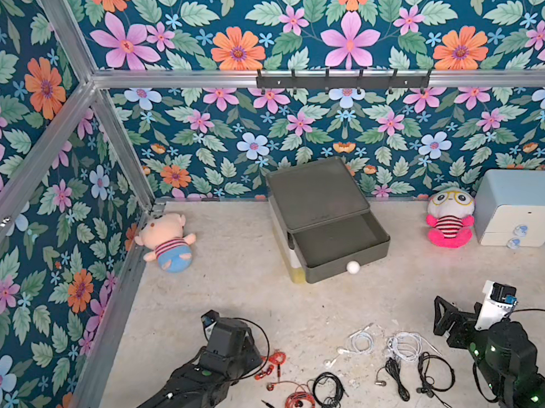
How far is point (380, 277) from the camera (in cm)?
105.7
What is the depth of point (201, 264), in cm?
108.9
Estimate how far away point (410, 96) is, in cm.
100.5
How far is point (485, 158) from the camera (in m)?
1.152
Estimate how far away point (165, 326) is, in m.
0.970
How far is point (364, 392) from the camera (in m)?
0.870
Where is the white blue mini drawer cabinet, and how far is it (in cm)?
(513, 208), 100.8 cm
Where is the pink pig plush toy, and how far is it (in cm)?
(162, 233), 105.7 cm
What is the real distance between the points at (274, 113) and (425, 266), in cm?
56.2
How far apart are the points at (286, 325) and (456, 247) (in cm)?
49.4
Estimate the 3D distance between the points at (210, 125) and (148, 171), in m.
0.268
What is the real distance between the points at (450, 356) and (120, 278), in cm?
87.8
